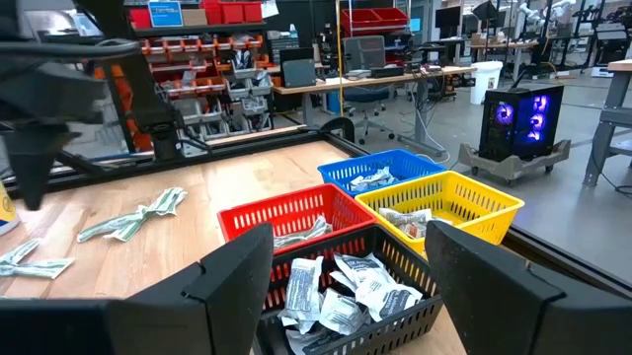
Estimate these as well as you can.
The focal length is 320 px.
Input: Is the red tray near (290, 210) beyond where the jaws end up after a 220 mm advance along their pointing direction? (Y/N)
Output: Y.
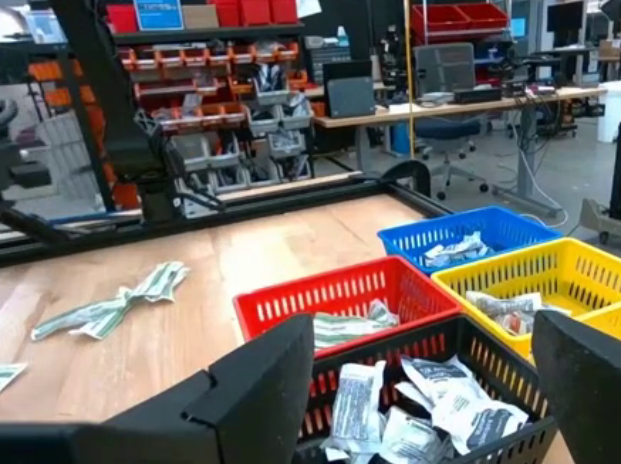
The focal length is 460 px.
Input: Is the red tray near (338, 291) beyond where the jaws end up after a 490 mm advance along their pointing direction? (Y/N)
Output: N.
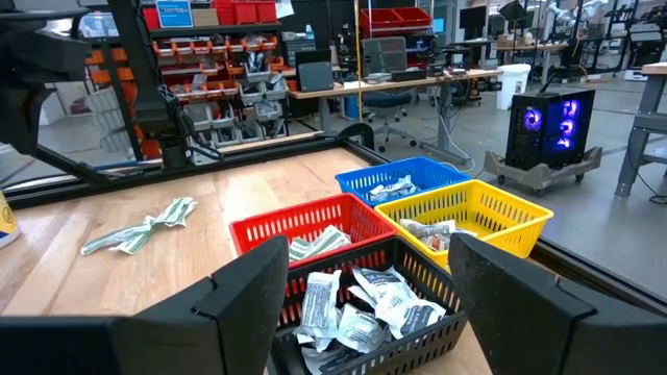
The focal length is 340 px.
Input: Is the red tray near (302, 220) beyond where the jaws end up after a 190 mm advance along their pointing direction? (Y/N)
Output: Y.
